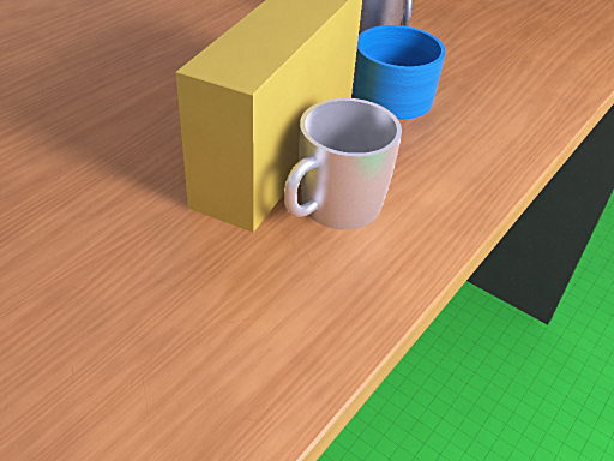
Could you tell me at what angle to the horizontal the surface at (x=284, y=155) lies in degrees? 90 degrees
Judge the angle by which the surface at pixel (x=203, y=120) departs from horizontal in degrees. 90 degrees
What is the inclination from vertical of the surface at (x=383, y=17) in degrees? 0 degrees
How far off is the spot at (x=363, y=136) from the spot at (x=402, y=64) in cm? 19.7 centimetres
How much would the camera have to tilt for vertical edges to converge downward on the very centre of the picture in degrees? 47 degrees
